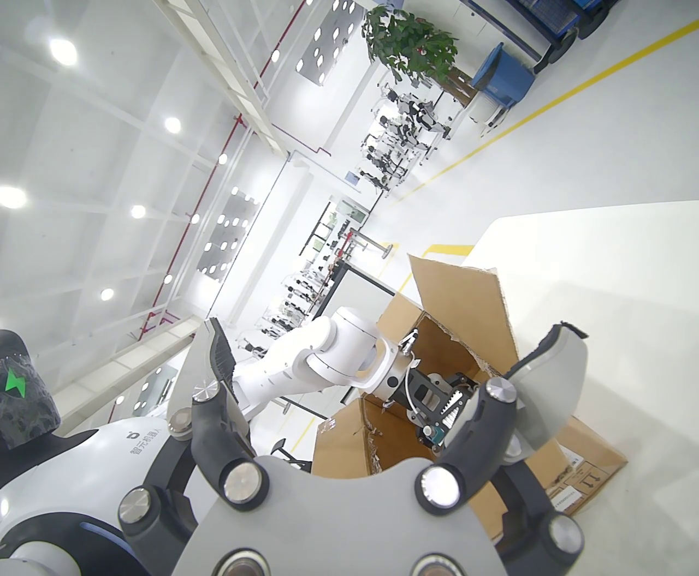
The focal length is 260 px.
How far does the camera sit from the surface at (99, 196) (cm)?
About 265.2 cm from the camera.
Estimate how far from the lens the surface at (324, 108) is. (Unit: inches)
Around 186.7 in.
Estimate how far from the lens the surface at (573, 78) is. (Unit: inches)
Close to 81.2 in.
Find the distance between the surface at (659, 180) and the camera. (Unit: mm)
1037 mm from the camera.
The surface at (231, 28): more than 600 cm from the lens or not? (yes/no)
No
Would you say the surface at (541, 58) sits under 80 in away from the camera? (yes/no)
No
